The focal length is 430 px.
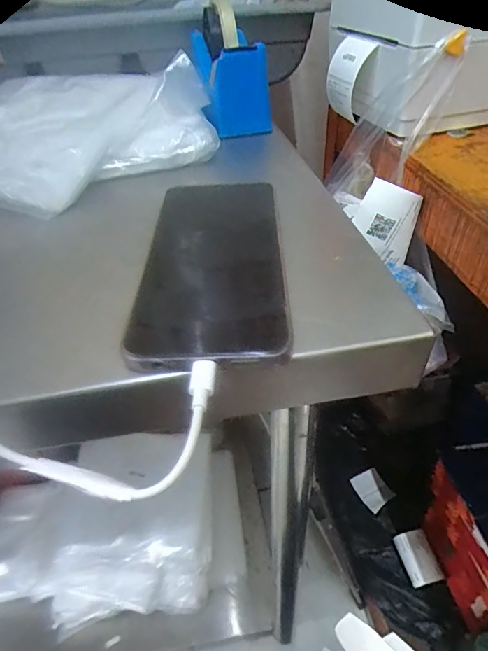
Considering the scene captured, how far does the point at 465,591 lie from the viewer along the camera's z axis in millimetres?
714

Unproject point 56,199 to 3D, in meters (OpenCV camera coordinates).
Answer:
(-0.145, -0.097, 0.325)

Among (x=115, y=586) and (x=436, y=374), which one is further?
(x=436, y=374)

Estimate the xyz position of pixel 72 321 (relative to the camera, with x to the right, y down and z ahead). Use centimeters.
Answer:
(-15.6, -0.4, 38.2)

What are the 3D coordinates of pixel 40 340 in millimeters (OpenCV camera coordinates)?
(-169, 12, 349)

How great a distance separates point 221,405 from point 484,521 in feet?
1.903

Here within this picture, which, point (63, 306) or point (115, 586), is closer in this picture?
point (63, 306)

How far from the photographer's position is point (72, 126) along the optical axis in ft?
1.264

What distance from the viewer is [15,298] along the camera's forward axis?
1.008 feet

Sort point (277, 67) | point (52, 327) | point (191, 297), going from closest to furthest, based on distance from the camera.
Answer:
point (191, 297) → point (52, 327) → point (277, 67)

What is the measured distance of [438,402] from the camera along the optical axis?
92.1 centimetres

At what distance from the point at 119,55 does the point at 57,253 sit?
0.344 metres

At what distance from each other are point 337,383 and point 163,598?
2.095 feet

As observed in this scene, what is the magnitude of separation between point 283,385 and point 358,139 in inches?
15.12

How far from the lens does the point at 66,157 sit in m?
0.350

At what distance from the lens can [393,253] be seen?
0.419 metres

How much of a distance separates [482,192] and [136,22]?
0.453m

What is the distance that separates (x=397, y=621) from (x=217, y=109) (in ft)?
2.711

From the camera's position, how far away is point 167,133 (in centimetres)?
37.4

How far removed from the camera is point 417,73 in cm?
40.0

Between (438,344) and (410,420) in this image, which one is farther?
(410,420)

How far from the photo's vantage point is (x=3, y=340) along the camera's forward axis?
1.020 feet

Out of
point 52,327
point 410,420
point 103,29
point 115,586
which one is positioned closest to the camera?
point 52,327
